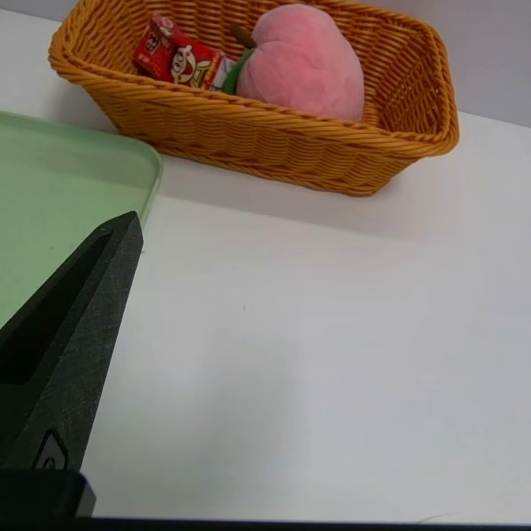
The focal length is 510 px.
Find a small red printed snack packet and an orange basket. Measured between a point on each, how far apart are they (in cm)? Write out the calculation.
Small red printed snack packet: pixel (178, 59), depth ≈ 41.6 cm
Orange basket: pixel (276, 142), depth ≈ 37.7 cm
Difference in the image plane ≈ 11.1 cm
Depth difference = 41.6 - 37.7 = 3.9 cm
Distance = √(difference in the image plane² + depth difference²) = √(11.1² + 3.9²) = 11.8 cm
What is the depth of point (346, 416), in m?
0.311
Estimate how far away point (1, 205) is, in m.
0.356
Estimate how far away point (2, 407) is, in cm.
6.7
